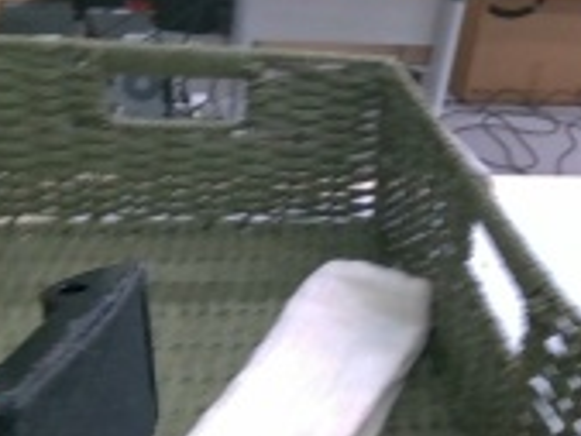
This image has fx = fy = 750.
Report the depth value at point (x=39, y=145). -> ~45.0 cm
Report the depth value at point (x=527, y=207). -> ~57.1 cm
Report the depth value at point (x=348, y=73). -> ~44.9 cm
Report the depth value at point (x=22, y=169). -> ~45.5 cm
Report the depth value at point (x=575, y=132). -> ~246.9 cm
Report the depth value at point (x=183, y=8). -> ~277.2 cm
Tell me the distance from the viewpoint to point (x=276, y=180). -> ~47.9 cm
